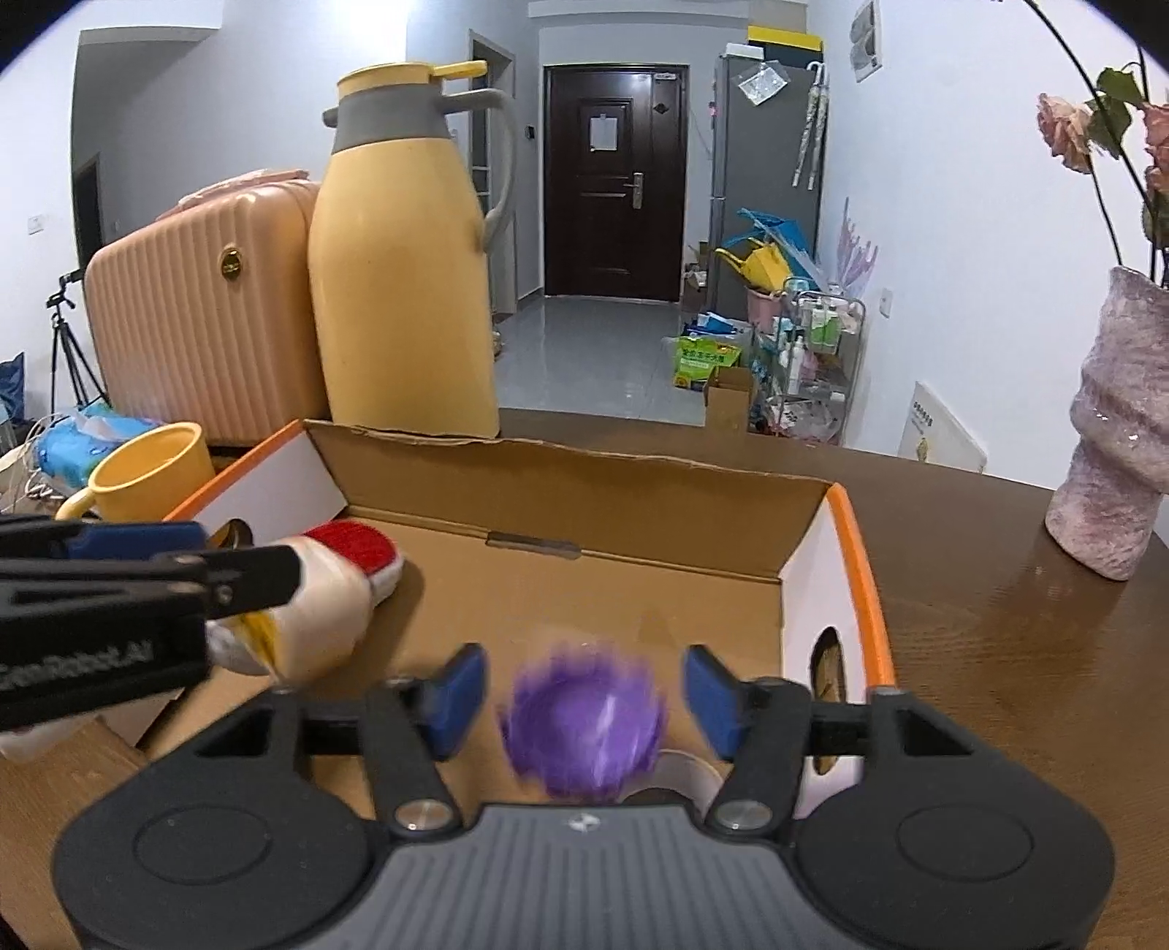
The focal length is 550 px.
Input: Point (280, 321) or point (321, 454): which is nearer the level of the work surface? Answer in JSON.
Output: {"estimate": "point (321, 454)"}
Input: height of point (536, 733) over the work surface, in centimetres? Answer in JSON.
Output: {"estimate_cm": 7.9}
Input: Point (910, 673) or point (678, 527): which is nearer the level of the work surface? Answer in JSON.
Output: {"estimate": "point (910, 673)"}
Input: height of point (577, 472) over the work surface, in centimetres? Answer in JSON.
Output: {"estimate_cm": 5.1}
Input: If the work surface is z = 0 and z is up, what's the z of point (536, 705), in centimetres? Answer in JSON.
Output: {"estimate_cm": 7.9}
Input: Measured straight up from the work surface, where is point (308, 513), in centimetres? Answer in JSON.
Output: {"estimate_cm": 1.6}
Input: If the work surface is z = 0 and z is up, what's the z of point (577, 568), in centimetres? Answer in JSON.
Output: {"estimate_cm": 0.0}
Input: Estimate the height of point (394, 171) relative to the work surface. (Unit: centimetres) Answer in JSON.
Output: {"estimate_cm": 22.2}
